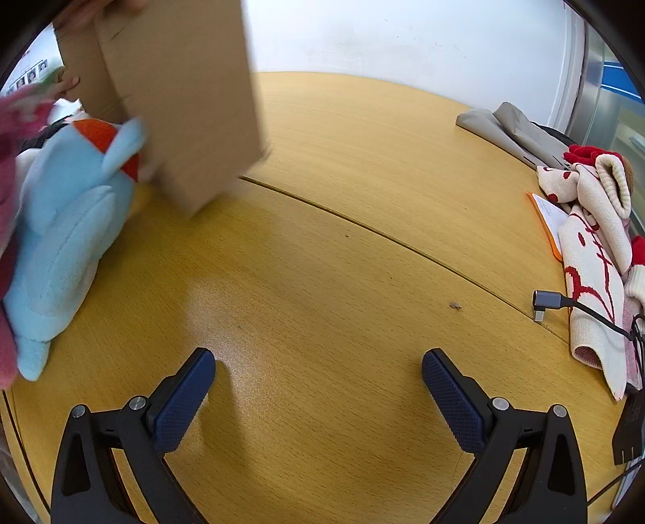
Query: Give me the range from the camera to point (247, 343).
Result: 12.2 centimetres, roughly.
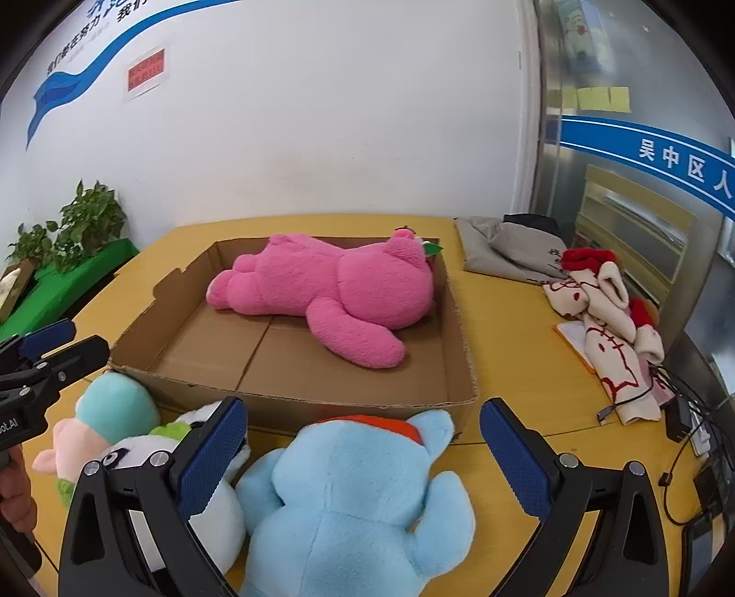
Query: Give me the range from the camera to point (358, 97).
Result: 66.5 centimetres, roughly.
